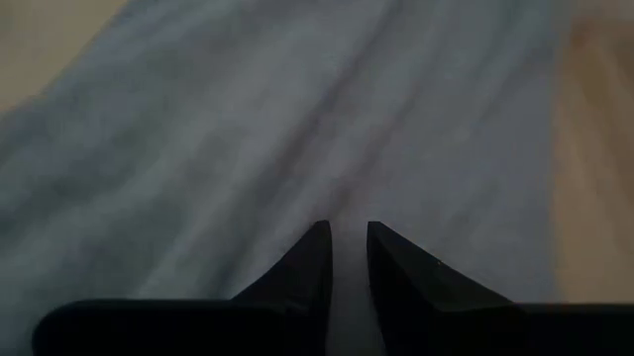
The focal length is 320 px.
<question>Need depth of the spot at (81, 41) from the camera.
[A] 2.7 inches
[B] 1.3 inches
[C] 5.8 inches</question>
<answer>C</answer>
<question>the depth at the spot at (226, 100)?
[A] 11.1 inches
[B] 5.2 inches
[C] 2.5 inches
[D] 23.6 inches</question>
<answer>B</answer>
<question>what depth is the spot at (362, 322) at
[A] 4.1 inches
[B] 2.0 inches
[C] 1.0 inches</question>
<answer>A</answer>
<question>How far back from the lens is the spot at (476, 101)?
[A] 6.4 inches
[B] 32.2 inches
[C] 18.8 inches
[D] 11.0 inches</question>
<answer>A</answer>
<question>How far back from the lens is the spot at (122, 135)?
[A] 4.7 inches
[B] 8.9 inches</question>
<answer>A</answer>
<question>Depth estimate for the spot at (475, 43), please.
[A] 3.8 inches
[B] 7.2 inches
[C] 2.0 inches
[D] 1.0 inches</question>
<answer>B</answer>
<question>Estimate the camera's range to the spot at (79, 123).
[A] 1.5 inches
[B] 4.6 inches
[C] 2.7 inches
[D] 0.9 inches</question>
<answer>B</answer>
